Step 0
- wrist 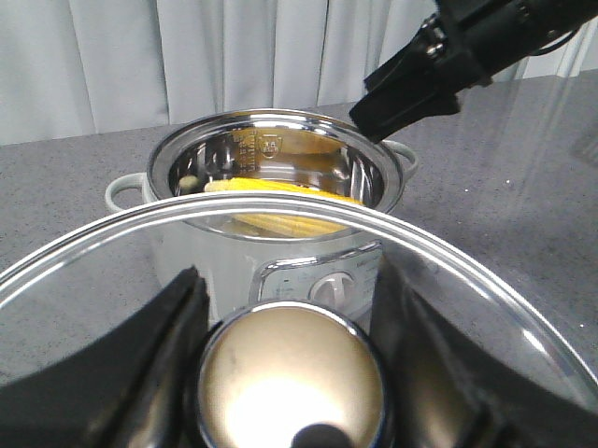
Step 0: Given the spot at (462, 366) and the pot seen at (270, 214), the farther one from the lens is the pot seen at (270, 214).
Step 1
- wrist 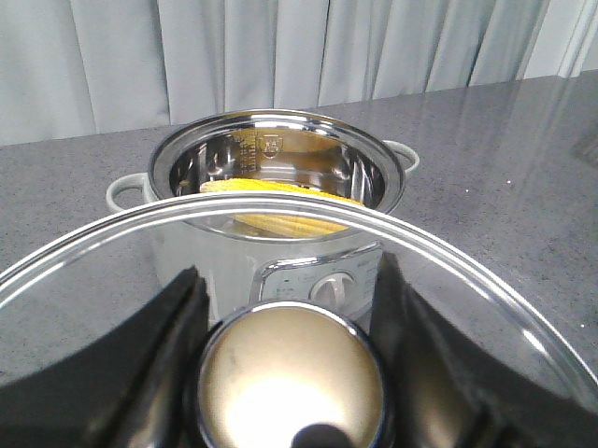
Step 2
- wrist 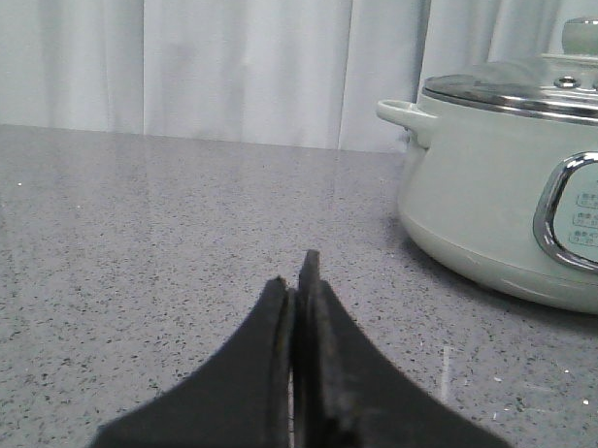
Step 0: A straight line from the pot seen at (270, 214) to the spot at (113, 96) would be 59.9 centimeters long.
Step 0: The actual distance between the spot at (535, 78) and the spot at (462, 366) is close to 121.3 centimeters.
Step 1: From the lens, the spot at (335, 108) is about 89.2 centimeters away.
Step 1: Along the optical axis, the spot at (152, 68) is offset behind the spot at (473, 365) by 63.0 centimeters.
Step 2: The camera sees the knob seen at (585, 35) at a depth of 34.3 centimeters.
